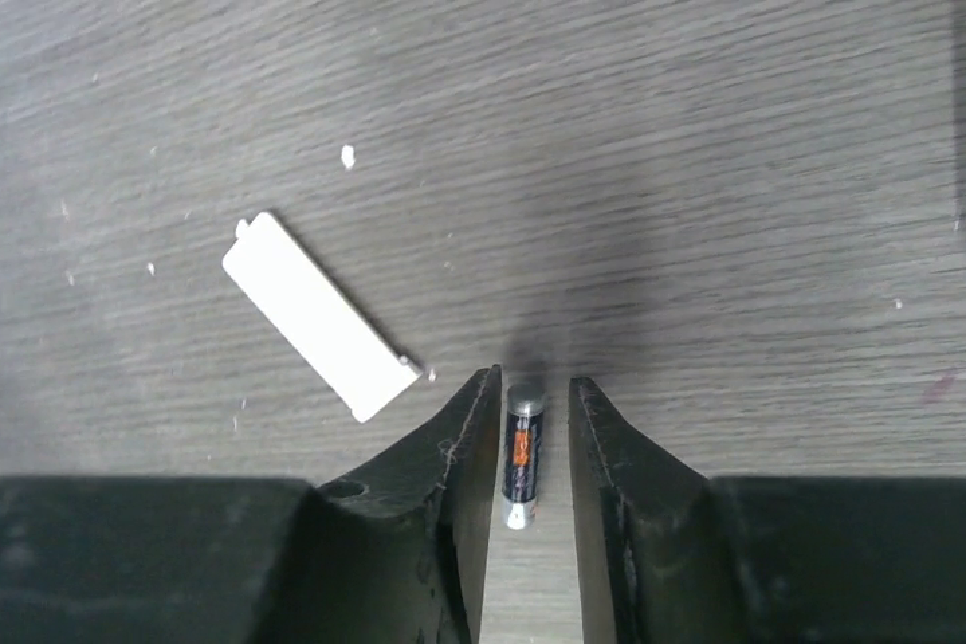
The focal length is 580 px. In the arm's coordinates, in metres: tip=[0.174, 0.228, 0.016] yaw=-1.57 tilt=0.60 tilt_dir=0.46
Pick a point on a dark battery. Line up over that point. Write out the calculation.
Dark battery: pixel (526, 396)
Spot straight below the gripper: (539, 379)
Gap right in the picture ~ -0.003 m
Gap up in the picture ~ -0.004 m
Picture right, in the arm's axes = (cos(yaw), sin(yaw)) = (cos(-1.57), sin(-1.57)) = (0.001, -1.000)
Picture up, in the arm's axes = (-sin(yaw), cos(yaw)) = (1.000, 0.001)
Move = gap right * picture right + gap up * picture up = -0.003 * (0.001, -1.000) + (-0.004) * (1.000, 0.001) = (-0.004, 0.003) m
Target = tip + move = (0.174, 0.228) + (-0.004, 0.003) = (0.170, 0.231) m
Distance to move = sqrt((-0.004)**2 + 0.003**2) = 0.005 m
Already lined up (within 0.02 m)? 0.005 < 0.02, so yes
